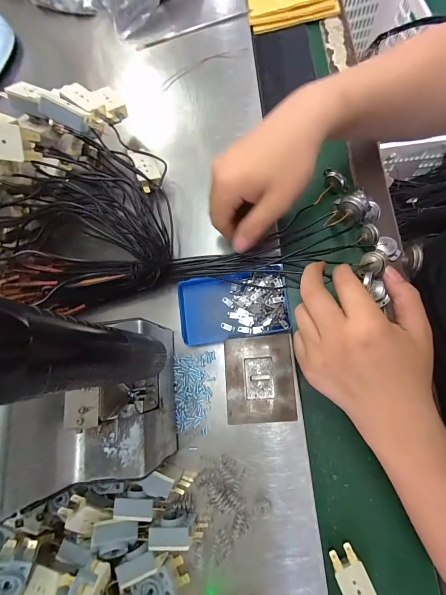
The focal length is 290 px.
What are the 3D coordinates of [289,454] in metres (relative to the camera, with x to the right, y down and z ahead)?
(0.067, 0.156, 0.272)

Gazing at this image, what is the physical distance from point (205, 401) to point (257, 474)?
85mm

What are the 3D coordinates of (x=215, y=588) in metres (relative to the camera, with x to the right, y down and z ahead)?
(-0.006, 0.268, 0.256)

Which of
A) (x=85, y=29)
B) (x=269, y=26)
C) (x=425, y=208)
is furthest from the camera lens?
(x=425, y=208)

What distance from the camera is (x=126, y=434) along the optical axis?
225 millimetres

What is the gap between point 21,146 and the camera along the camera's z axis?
24.9 centimetres

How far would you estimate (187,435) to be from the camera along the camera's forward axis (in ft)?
0.948

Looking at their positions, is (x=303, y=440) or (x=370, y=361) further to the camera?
(x=303, y=440)

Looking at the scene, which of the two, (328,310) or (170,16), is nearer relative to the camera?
(328,310)

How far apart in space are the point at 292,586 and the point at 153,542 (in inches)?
5.11

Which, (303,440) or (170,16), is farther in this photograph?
(170,16)

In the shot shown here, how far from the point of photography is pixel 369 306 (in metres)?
0.203

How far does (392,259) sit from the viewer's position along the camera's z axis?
312 millimetres

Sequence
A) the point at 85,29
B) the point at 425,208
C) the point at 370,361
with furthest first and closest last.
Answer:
the point at 425,208 → the point at 85,29 → the point at 370,361

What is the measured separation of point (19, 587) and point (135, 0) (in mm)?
686

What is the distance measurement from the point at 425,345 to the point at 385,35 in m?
1.380

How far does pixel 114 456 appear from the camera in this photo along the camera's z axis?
0.727 ft

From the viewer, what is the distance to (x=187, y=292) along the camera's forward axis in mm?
318

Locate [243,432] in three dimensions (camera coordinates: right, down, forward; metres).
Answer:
(0.022, 0.137, 0.282)

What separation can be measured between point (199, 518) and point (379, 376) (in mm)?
216

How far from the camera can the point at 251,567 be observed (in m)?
0.252

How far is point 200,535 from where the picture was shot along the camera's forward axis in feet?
0.816

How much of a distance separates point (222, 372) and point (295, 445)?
0.102 metres
